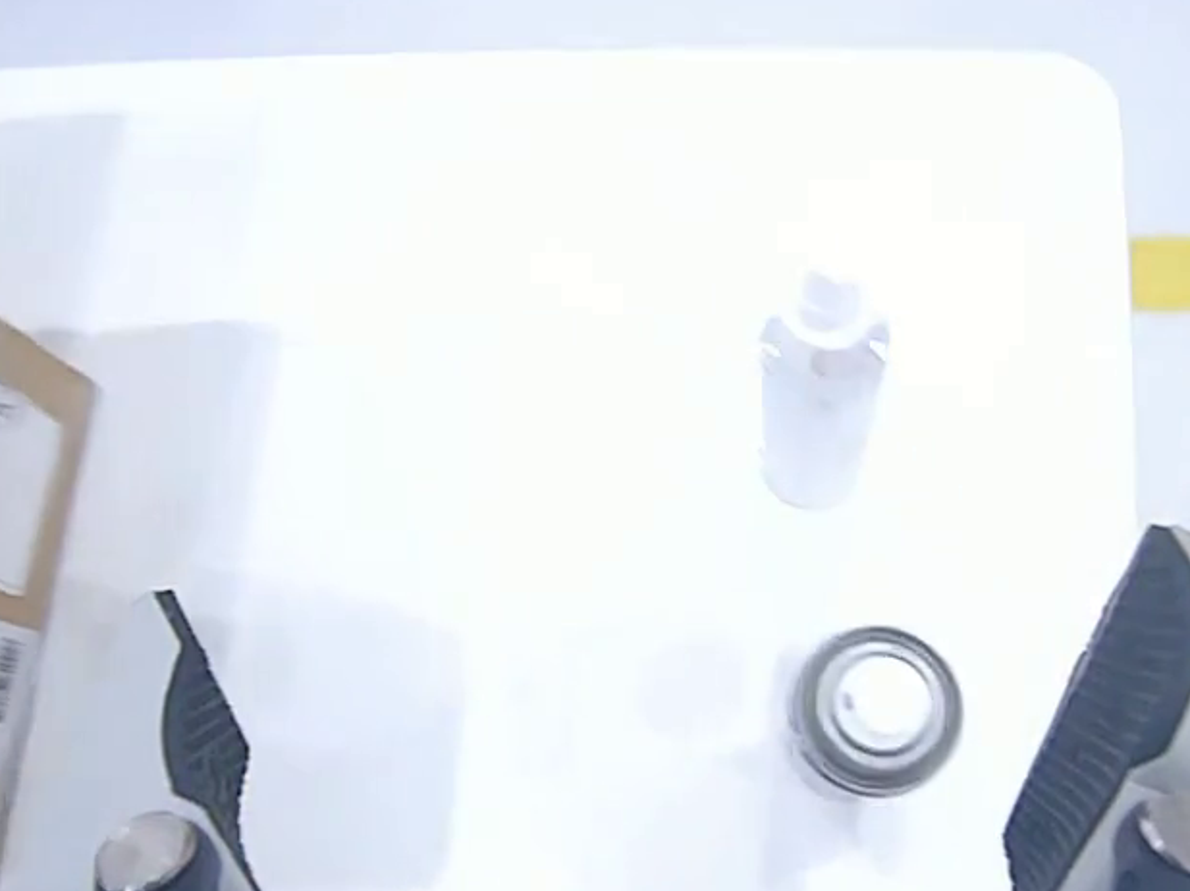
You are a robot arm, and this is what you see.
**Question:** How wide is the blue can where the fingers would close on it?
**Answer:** 4.3 centimetres

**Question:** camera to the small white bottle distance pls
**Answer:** 28.3 centimetres

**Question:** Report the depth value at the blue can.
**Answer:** 22.8 centimetres

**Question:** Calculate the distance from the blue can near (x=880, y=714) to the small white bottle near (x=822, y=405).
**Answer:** 9.7 centimetres

